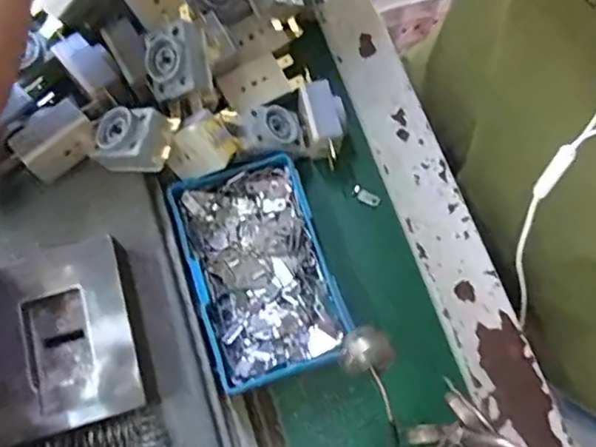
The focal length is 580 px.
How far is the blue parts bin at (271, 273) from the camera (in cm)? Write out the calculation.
Opposite edges: (227, 168), (294, 374)
Physical size: about 11.7 cm
Size in pixels = sqrt((294 - 227)^2 + (374 - 168)^2) = 217 px
Depth = focal length * physical size / size in pixels = 580 * 11.7 / 217 = 31.3 cm
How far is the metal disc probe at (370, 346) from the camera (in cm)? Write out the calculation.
Opposite edges: (340, 355), (394, 355)
Physical size: about 2.5 cm
Size in pixels = 394 - 340 = 54 px
Depth = focal length * physical size / size in pixels = 580 * 2.5 / 54 = 26.9 cm
